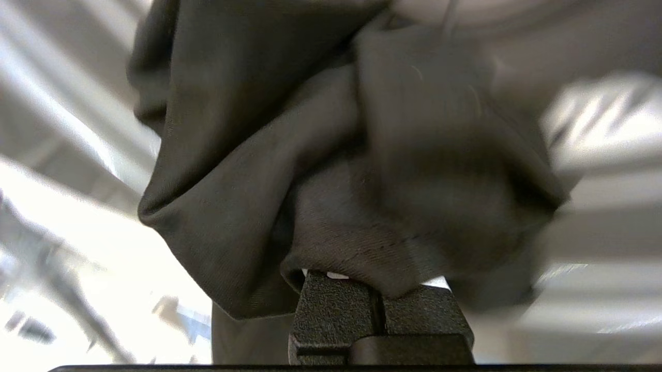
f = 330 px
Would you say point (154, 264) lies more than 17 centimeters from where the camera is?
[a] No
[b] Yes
b
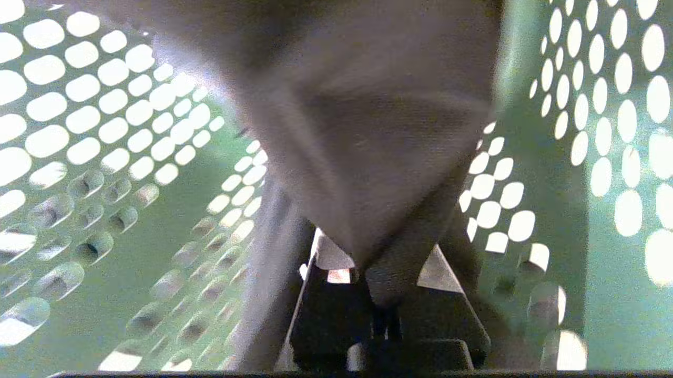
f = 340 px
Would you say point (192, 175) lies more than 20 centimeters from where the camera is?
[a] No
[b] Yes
b
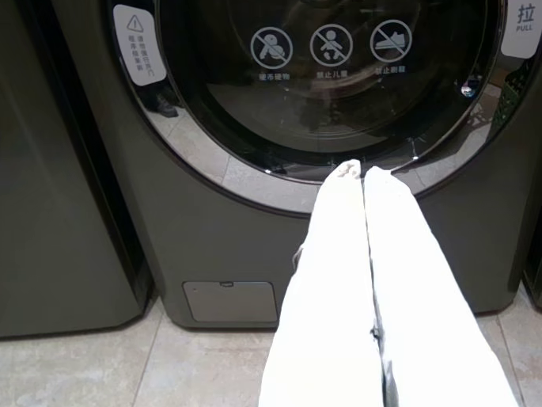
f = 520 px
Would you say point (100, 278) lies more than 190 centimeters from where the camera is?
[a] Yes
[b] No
b
